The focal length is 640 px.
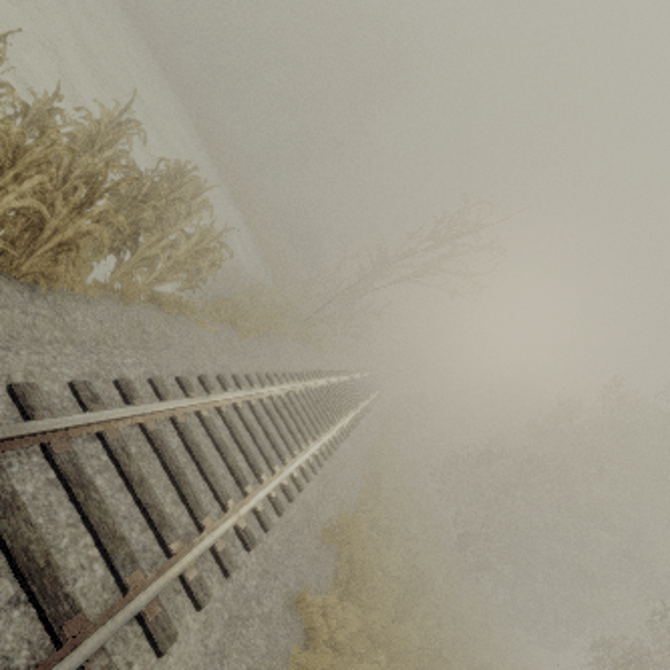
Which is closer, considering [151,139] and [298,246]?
[151,139]

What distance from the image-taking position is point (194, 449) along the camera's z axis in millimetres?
7729

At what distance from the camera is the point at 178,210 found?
13336 mm

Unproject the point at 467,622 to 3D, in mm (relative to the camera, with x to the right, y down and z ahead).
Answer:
(5062, 11218, 24661)

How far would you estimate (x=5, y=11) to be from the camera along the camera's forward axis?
50.5ft

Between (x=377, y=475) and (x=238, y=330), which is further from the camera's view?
(x=377, y=475)

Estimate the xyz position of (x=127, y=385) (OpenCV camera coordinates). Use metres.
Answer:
(-2.35, 0.58, 6.99)

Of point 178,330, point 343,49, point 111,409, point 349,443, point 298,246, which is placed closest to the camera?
point 111,409

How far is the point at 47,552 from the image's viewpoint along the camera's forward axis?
4.04m

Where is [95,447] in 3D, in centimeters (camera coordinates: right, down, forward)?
(-222, 105, 563)

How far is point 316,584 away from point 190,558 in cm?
488

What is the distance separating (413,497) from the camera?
31.9 meters

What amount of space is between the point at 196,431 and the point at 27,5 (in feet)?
50.7

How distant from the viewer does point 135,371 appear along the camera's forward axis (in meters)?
7.61

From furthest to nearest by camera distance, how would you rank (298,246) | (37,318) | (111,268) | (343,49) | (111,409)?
1. (343,49)
2. (298,246)
3. (111,268)
4. (37,318)
5. (111,409)

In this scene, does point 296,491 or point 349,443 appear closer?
point 296,491

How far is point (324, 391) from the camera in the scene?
22496 mm

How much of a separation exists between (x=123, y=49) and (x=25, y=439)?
31957mm
